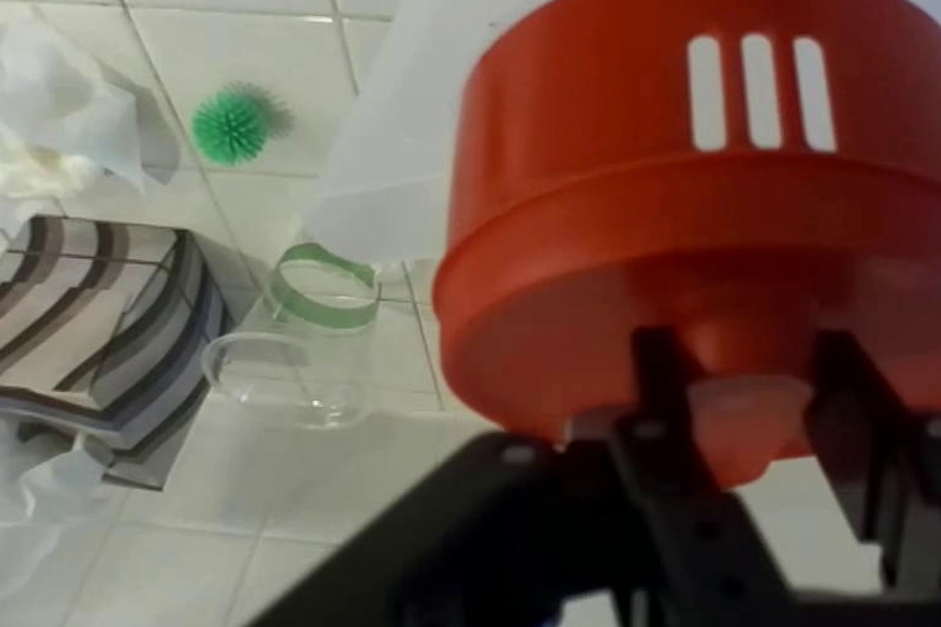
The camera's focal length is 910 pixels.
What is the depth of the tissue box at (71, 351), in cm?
56.7
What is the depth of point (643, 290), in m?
0.15
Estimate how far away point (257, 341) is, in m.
0.53
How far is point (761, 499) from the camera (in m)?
0.67
